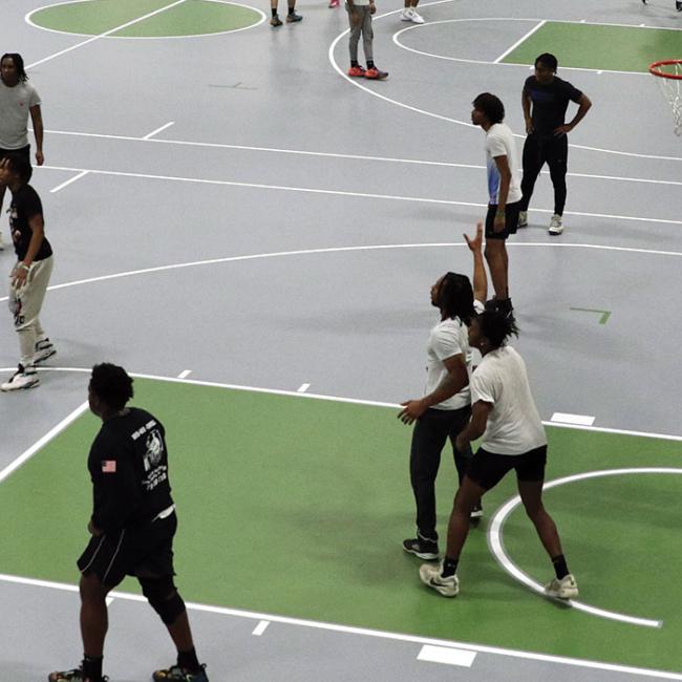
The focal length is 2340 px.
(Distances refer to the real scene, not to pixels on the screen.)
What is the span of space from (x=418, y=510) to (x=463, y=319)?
1.46 meters

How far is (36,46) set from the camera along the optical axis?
40.7m

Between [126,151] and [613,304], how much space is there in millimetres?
9986

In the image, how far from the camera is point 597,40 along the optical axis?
41.4m

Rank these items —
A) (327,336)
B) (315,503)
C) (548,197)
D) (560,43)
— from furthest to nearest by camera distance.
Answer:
1. (560,43)
2. (548,197)
3. (327,336)
4. (315,503)

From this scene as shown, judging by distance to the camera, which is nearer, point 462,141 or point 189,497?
point 189,497

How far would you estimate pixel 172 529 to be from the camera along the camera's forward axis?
1304cm

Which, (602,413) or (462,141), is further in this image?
(462,141)

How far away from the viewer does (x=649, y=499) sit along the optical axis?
1701cm

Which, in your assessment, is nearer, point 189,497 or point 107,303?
point 189,497

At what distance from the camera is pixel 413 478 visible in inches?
609

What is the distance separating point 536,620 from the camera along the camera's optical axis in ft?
47.9

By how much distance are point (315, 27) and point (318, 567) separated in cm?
2834

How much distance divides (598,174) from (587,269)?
17.5ft

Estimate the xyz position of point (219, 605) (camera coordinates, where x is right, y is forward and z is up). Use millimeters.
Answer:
(-773, 14894, -1689)

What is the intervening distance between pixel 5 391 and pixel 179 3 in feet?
89.6

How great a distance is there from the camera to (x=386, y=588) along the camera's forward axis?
15.2m

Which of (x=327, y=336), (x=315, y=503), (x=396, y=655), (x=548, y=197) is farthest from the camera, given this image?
(x=548, y=197)

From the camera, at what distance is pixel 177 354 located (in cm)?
2127

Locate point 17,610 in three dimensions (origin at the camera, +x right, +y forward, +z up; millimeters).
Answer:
(-2058, 14856, -1711)

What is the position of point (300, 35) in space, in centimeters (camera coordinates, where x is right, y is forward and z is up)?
(-73, 4236, 555)

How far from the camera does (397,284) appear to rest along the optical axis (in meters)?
24.1

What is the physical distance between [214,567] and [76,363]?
575 centimetres
